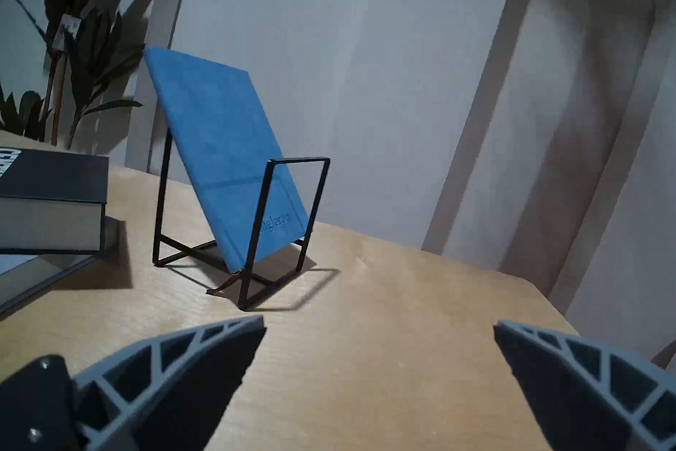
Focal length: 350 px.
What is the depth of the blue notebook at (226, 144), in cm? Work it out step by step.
Real size ≈ 21.5 cm
Edge pixels: (188, 54), (273, 253)
Size in pixels = √((273 − 188)² + (253 − 54)²) = 216 px
Distance from the camera = focal length × real size ÷ size in pixels = 350 × 21.5 ÷ 216 = 34.8 cm
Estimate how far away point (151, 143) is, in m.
1.500
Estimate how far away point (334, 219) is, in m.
1.459
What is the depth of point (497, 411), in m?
0.287
